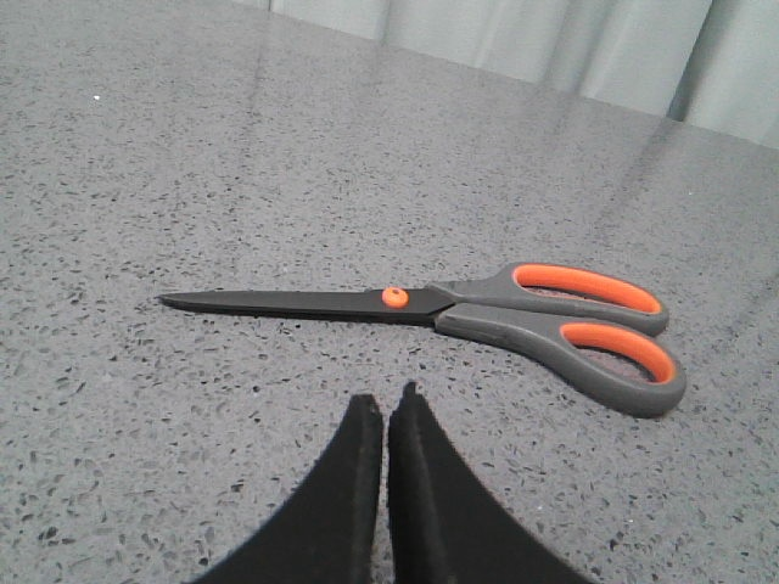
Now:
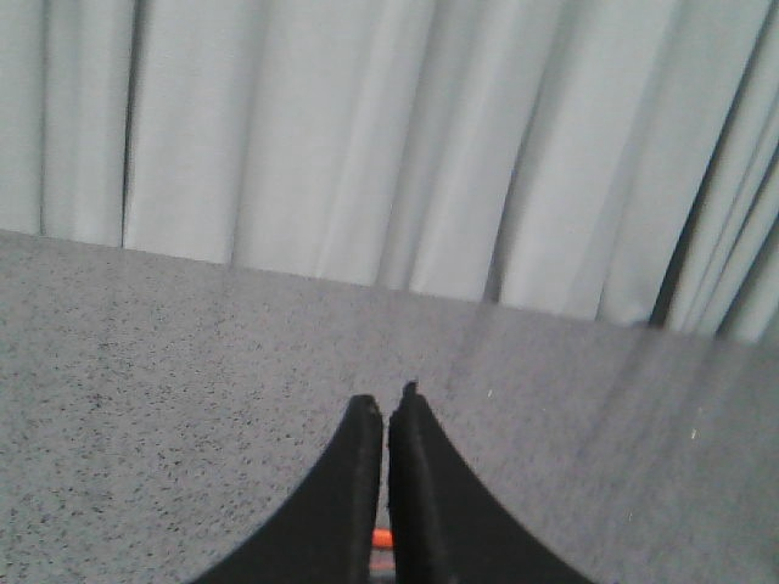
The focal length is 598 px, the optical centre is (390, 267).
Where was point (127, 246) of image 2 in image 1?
[275, 9]
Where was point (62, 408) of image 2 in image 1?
[225, 117]
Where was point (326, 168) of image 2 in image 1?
out of view
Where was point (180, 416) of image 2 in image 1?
[348, 146]
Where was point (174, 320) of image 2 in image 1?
[331, 73]
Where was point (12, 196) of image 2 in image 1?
out of view
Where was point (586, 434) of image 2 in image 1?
out of view
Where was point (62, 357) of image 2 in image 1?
[220, 80]
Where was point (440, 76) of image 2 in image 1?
out of view
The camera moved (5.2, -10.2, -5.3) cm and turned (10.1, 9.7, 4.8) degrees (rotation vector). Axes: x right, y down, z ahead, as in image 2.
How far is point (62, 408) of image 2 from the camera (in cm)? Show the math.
In image 1: (225, 117)
Lens distortion: small
With the camera's turn undone = (225, 117) rotated by (-10.1, -9.7, -4.8) degrees = (107, 239)
Disparity in y = 239 - 408 = -169 px
Pixels from centre = 239 - 267 = -28 px
Depth = (focal length * move down - pixels from centre * move ahead) / disparity = (598 * (-10.2) - (-28) * (-5.3)) / (-169) = (-6099.6 - 148.4) / (-169) = -6248 / (-169) = 37.0 cm
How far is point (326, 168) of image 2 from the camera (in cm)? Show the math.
In image 1: out of view, so can't triangulate
Depth: about 61.8 cm
